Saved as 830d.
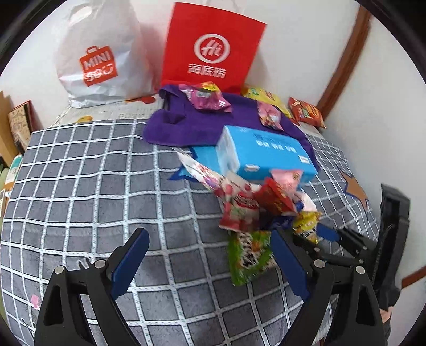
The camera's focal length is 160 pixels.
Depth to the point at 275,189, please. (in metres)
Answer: 0.164 metres
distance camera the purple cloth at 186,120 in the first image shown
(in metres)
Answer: 0.316 metres
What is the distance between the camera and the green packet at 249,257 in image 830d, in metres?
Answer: 0.153 metres
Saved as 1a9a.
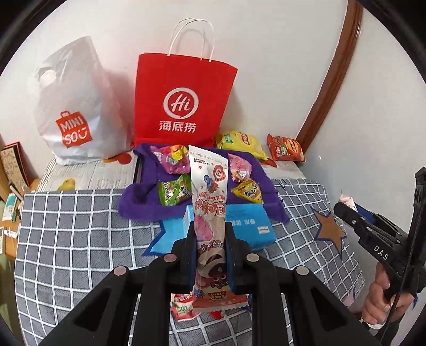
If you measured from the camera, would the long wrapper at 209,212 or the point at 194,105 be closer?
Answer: the long wrapper at 209,212
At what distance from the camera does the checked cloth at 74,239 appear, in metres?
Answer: 0.214 metres
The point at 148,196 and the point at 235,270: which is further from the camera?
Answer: the point at 148,196
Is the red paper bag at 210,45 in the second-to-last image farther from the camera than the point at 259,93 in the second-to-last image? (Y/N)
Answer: N
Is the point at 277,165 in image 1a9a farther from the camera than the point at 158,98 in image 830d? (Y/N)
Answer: Y
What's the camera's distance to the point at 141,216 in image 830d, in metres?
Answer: 0.180 metres
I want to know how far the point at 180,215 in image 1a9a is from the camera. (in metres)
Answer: 0.306 metres
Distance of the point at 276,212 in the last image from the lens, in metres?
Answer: 0.364 metres
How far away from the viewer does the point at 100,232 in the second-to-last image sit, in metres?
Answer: 0.152 metres
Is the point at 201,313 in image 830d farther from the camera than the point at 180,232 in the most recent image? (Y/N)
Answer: N
